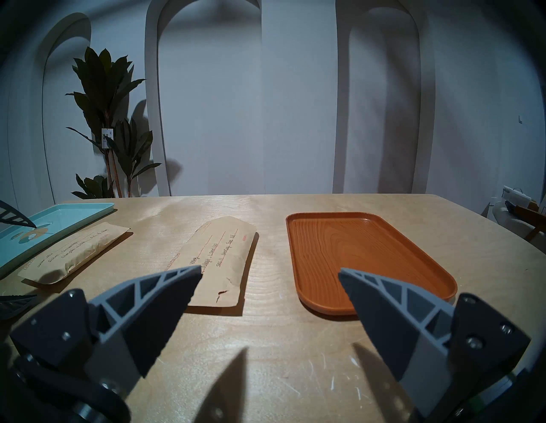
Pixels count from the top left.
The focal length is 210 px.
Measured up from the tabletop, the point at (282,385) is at 0 mm.
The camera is 148 mm above the tabletop.
